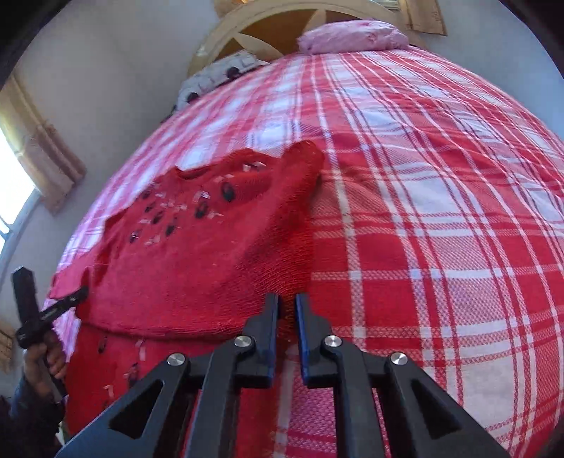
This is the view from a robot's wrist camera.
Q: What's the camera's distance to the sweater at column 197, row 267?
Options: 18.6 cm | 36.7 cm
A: 18.6 cm
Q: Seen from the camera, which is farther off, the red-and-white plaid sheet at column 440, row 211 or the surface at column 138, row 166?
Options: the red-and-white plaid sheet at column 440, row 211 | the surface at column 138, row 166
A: the surface at column 138, row 166
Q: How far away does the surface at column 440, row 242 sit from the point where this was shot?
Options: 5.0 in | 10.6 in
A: 5.0 in
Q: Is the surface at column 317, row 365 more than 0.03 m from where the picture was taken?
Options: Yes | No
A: Yes
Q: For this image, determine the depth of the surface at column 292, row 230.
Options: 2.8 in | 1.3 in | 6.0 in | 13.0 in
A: 6.0 in
